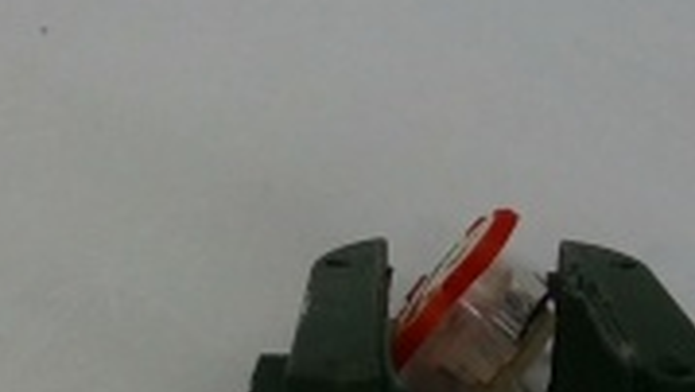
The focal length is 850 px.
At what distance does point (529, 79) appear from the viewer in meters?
0.15

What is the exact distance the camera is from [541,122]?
141 mm

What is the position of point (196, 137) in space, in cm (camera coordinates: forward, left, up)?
(14.1, 2.4, 0.9)

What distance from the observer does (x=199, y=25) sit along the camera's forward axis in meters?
0.16

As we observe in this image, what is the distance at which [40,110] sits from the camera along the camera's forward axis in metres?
0.14

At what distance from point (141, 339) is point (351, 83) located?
2.24 inches

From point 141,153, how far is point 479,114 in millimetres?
56

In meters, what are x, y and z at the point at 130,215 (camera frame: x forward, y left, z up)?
(0.131, 0.033, -0.003)

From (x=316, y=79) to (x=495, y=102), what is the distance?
0.101 feet

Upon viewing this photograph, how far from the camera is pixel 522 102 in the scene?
144 millimetres

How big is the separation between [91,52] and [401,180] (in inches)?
2.40

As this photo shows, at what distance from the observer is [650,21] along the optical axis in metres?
0.15

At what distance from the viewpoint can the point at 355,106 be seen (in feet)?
0.47

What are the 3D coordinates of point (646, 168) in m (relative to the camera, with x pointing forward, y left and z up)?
(0.135, -0.049, 0.004)

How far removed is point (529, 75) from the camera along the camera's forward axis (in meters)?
0.15

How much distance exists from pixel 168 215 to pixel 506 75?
0.06 m

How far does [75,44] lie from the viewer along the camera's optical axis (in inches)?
6.06
